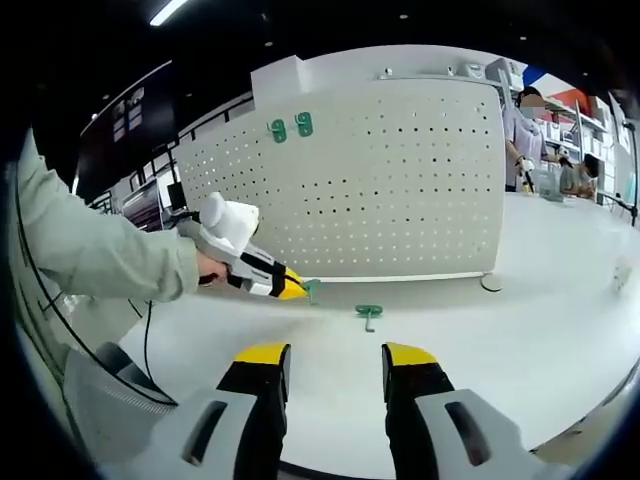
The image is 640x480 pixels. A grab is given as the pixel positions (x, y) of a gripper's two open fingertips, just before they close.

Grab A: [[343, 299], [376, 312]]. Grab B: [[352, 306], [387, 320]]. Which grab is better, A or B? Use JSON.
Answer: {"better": "B", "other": "finger_hits_object"}

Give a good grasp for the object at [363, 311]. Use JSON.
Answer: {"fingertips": [[349, 315], [389, 311]]}

